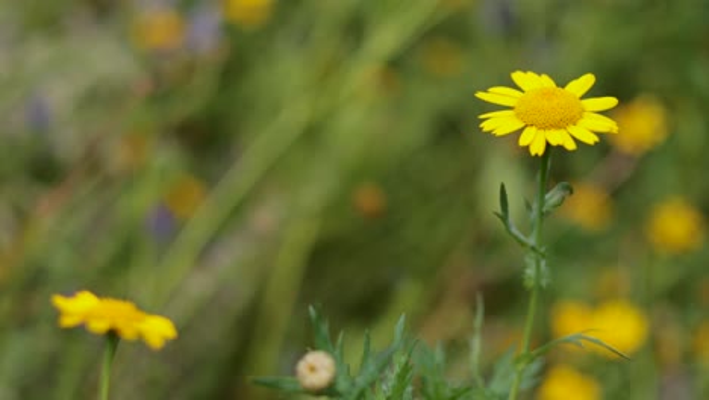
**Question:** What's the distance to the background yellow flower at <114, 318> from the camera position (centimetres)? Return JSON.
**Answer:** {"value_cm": 52.8}

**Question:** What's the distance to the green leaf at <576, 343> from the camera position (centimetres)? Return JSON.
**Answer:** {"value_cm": 53.3}

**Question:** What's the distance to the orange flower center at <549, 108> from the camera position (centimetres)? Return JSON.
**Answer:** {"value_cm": 49.9}

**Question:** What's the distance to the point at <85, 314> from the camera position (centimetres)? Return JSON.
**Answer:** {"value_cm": 52.9}

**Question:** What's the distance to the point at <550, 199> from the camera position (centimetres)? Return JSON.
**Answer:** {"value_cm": 51.2}

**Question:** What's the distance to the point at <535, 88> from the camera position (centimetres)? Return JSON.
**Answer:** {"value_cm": 51.3}

